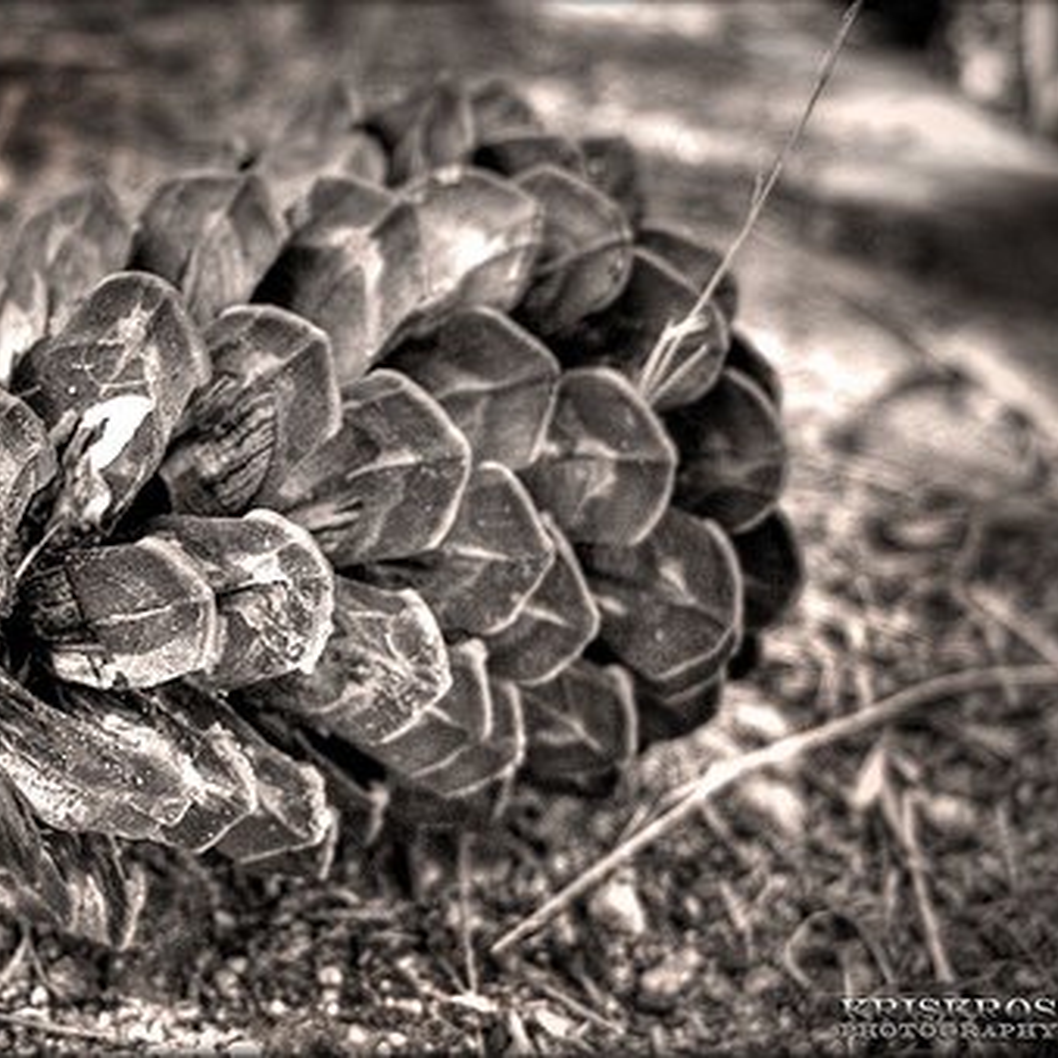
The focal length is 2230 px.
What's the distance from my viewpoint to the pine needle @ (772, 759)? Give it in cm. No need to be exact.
22 cm
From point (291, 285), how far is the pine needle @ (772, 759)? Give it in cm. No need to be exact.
7 cm
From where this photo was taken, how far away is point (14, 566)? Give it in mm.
177 mm
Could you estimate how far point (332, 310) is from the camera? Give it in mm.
188 mm
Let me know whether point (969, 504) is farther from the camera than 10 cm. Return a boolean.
true
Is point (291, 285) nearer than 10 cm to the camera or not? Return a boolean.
false
